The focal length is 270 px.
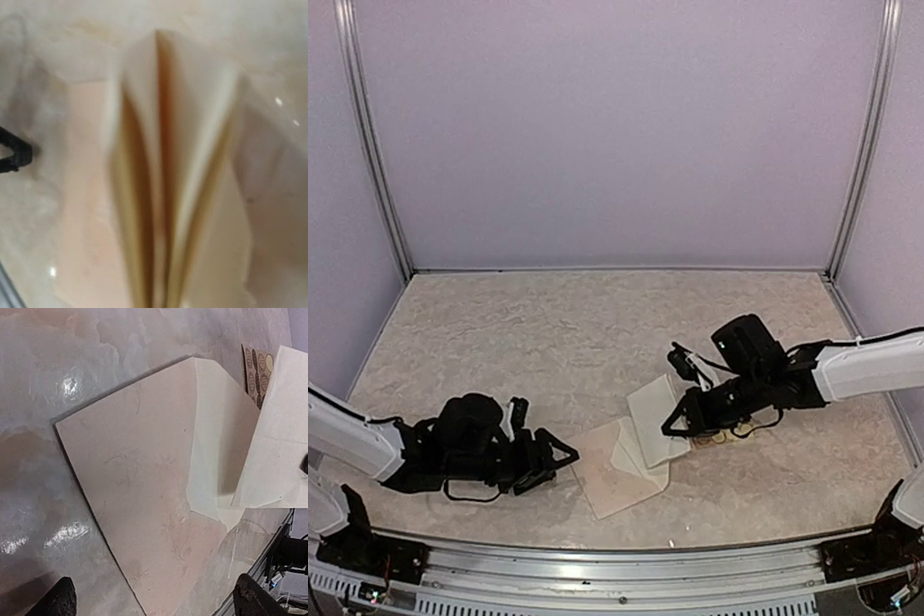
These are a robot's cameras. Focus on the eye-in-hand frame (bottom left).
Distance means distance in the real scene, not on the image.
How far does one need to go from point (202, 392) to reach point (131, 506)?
10.0cm

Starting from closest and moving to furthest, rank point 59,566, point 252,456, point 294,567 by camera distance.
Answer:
point 59,566 → point 252,456 → point 294,567

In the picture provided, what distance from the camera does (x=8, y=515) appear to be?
0.083 meters

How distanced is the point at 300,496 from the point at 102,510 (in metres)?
0.179

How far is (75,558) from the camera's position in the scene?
108mm

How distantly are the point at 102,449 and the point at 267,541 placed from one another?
0.398m

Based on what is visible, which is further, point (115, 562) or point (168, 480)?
point (168, 480)

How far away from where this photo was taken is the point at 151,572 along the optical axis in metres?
0.153

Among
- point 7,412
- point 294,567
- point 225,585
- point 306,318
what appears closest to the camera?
point 7,412

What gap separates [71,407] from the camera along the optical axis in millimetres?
102

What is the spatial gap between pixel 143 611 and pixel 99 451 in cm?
10.7

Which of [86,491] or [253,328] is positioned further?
[253,328]

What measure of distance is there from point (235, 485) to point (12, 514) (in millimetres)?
211

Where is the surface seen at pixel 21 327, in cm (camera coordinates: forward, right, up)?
(7.9, -4.8, 4.8)

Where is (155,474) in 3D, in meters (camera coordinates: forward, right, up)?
(0.148, 0.001, -0.007)

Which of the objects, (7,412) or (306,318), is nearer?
(7,412)

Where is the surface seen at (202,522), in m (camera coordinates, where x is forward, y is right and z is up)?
(0.201, 0.037, -0.047)

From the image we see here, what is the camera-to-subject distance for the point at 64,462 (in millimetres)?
101

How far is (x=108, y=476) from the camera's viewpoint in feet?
0.395

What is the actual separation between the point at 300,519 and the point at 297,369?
65.3 cm

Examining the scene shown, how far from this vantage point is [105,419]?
11.6cm

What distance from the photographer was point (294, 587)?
67.7cm

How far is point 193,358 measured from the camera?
17.4cm
